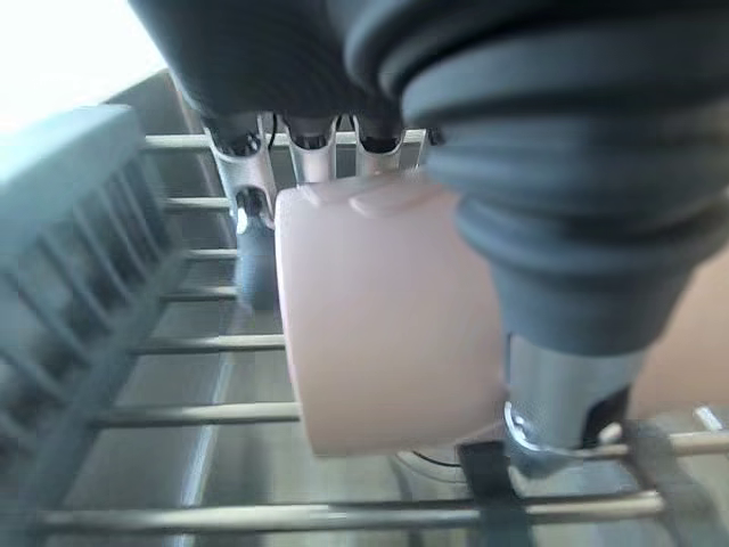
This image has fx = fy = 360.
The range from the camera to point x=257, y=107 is 8.4 cm.
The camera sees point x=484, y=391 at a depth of 7.8 cm.
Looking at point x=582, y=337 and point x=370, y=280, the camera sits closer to point x=582, y=337.
